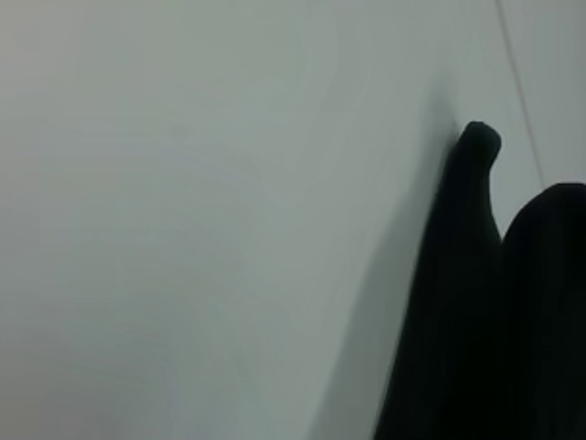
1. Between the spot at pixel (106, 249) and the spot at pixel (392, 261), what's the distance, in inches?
Looks like 4.9 in.
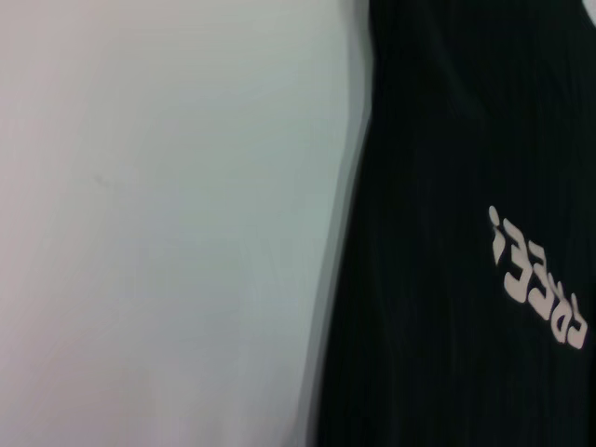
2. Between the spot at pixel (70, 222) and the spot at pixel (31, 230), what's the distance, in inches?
Looks like 0.4 in.
